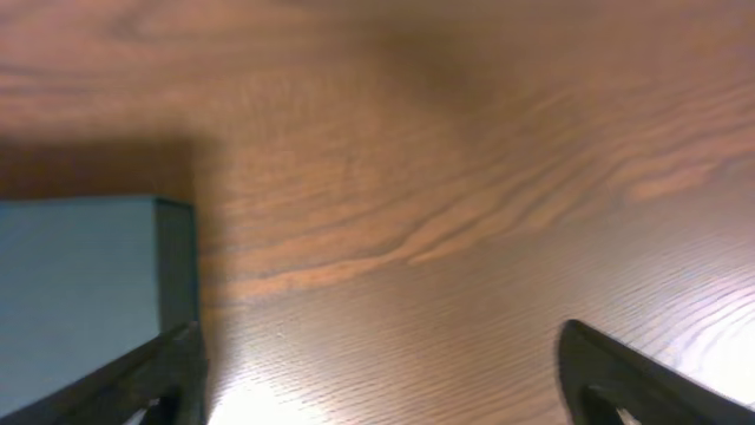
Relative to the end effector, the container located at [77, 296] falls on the left.
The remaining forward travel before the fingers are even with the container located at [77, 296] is 0.10m.
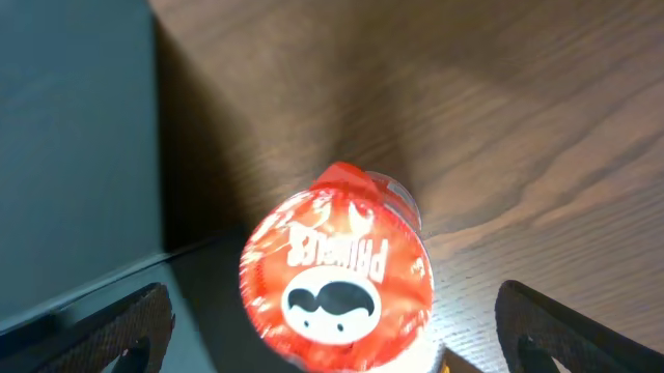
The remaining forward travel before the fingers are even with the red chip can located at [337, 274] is 0.03m.
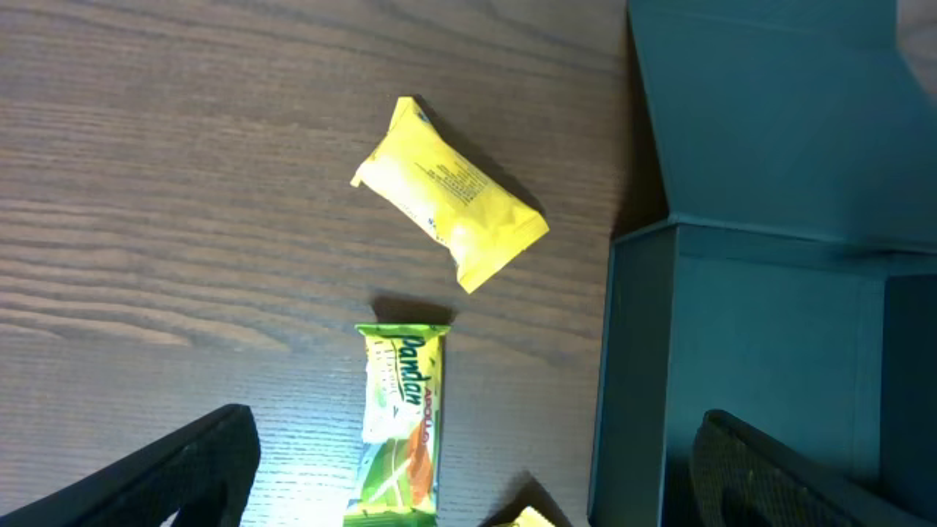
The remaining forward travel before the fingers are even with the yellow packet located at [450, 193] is 0.19m.
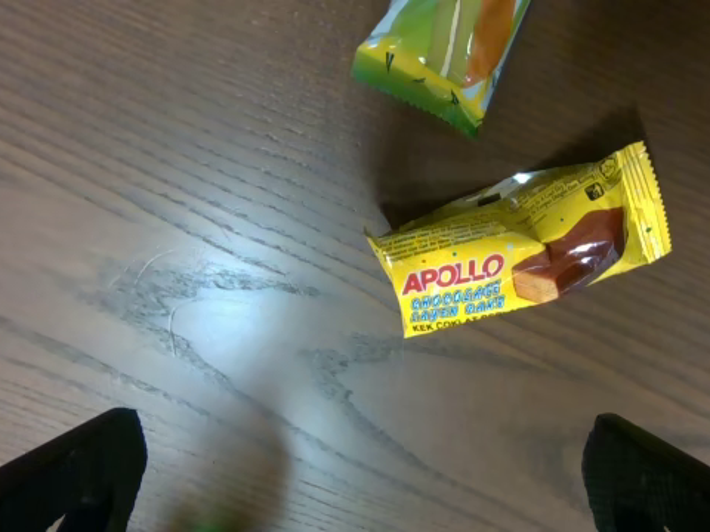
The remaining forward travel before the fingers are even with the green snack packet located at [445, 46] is 0.11m.
